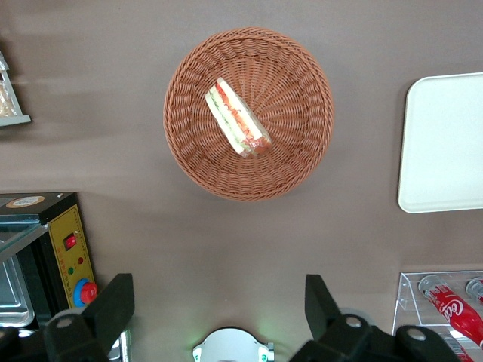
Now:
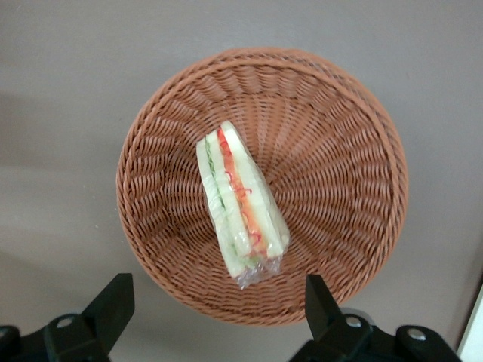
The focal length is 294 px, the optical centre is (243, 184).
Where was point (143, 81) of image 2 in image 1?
[164, 65]
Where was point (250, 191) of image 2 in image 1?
[239, 110]
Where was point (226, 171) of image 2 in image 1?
[224, 104]
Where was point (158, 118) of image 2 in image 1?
[180, 84]
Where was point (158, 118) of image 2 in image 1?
[180, 83]
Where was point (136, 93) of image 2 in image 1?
[162, 73]
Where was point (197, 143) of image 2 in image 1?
[205, 95]
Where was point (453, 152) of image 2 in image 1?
[363, 68]
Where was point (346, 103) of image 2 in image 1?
[285, 51]
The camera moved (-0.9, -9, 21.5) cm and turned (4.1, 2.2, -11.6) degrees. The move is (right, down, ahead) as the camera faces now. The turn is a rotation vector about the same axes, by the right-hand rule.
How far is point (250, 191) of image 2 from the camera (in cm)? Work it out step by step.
Match in image 1: (239, 110)
Lens distortion: small
Corrected for the turn = (239, 110) rotated by (-4.1, -2.2, 11.6) degrees = (241, 131)
Parallax in y = 131 - 191 = -60 px
Pixels from centre = 131 - 184 = -53 px
Depth = (focal length * move down - pixels from centre * move ahead) / parallax = (294 * (-9) - (-53) * 21.5) / (-60) = (-2646 - (-1139.5)) / (-60) = -1506.5 / (-60) = 25.1 cm
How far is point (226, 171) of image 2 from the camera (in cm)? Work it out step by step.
Match in image 1: (224, 104)
Lens distortion: small
Corrected for the turn = (224, 104) rotated by (-4.1, -2.2, 11.6) degrees = (227, 123)
Parallax in y = 123 - 171 = -48 px
Pixels from centre = 123 - 184 = -61 px
Depth = (focal length * move down - pixels from centre * move ahead) / parallax = (294 * (-9) - (-61) * 21.5) / (-48) = (-2646 - (-1311.5)) / (-48) = -1334.5 / (-48) = 27.8 cm
